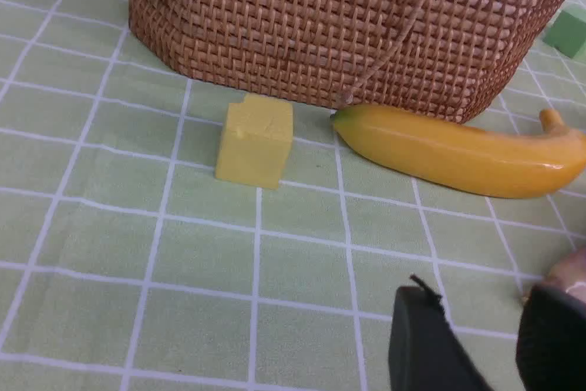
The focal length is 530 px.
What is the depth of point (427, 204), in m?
0.325
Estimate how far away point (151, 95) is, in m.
0.320
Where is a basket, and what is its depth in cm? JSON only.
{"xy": [332, 39], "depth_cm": 30.1}
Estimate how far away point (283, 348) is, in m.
0.224
